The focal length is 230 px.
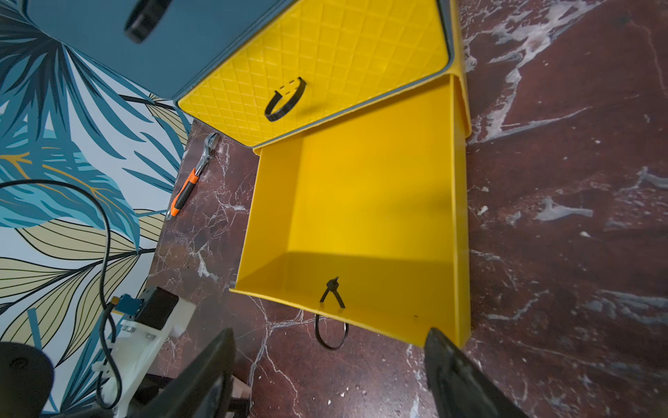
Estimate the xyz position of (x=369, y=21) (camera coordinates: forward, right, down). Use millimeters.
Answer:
(116, 21, -85)

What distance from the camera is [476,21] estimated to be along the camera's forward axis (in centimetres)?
21.6

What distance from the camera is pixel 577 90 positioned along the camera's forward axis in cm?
15.8

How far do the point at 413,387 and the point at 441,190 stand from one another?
0.138 m

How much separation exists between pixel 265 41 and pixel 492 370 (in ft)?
0.749

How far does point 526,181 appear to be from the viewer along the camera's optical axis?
0.161 meters

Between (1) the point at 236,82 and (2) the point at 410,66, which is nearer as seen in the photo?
(2) the point at 410,66

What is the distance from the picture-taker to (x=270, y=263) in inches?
9.63

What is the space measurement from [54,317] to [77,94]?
42.3 centimetres

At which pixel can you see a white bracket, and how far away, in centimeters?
[145,336], 21.0 centimeters

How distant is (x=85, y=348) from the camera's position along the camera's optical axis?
480 millimetres

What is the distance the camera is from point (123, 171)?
54.8cm

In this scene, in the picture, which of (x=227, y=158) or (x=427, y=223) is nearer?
(x=427, y=223)

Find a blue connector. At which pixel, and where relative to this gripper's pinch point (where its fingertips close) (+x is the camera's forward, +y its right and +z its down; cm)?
[127, 302], offset (12.2, -18.7, 3.3)

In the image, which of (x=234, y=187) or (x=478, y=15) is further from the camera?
(x=234, y=187)

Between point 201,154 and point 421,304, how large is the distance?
1.686ft

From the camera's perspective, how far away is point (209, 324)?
32.8 cm

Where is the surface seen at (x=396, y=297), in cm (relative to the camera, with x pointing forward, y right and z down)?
(18.9, 5.5, 6.9)

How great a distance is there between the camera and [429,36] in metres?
0.120
